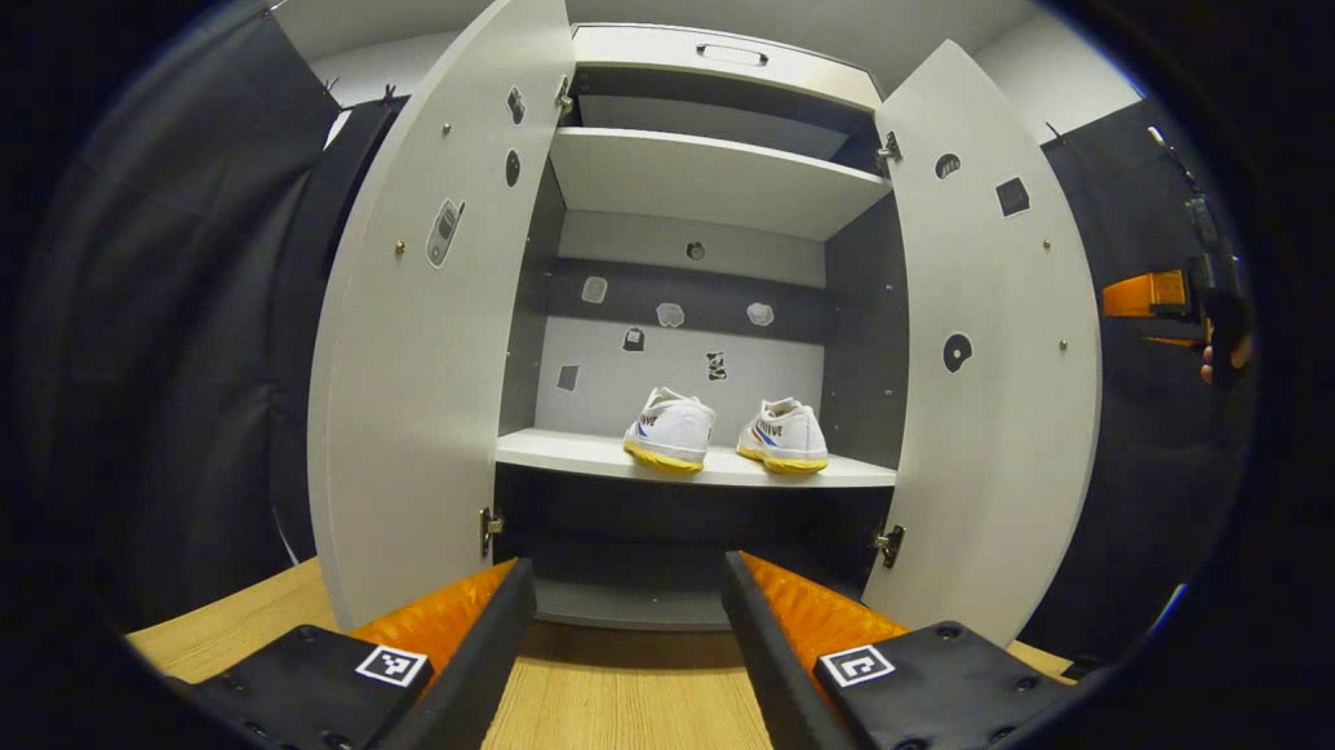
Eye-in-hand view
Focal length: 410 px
What's the camera depth reading for the white shoe seen at x=668, y=436?
It's roughly 0.378m from the lens.
the white shoe seen at x=668, y=436 how wide
I'd put it at 0.073m.
